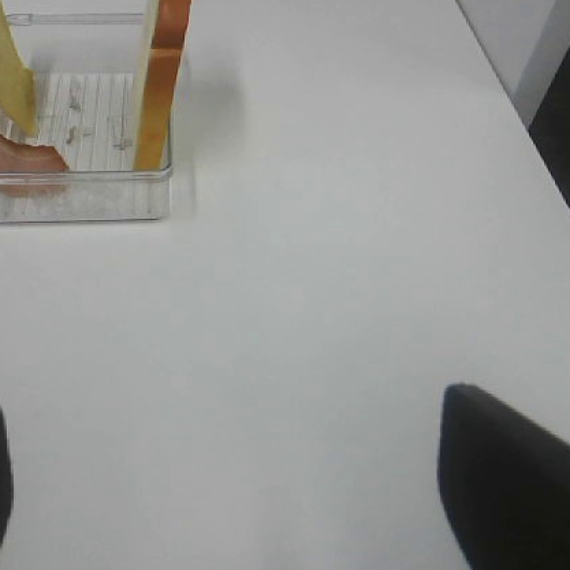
Aligning the TCP with the bacon strip requires a shift to the left.
From the current fingertip position, the bread slice at (167, 14) is reached by moving 2.1 centimetres to the left, 6.5 centimetres up and 34.1 centimetres forward.
Ignoring sideways offset, the bacon strip is ahead of the fingertips along the gripper's pointing direction by 34.5 centimetres.
